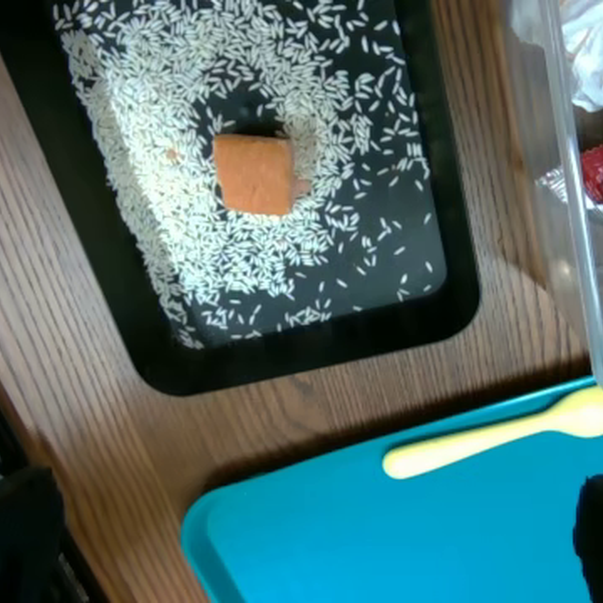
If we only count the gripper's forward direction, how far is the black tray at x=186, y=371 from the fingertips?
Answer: about 196 millimeters
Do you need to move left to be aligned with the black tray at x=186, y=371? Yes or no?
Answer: yes
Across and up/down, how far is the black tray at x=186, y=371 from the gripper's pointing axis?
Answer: left: 77 millimeters; down: 102 millimeters
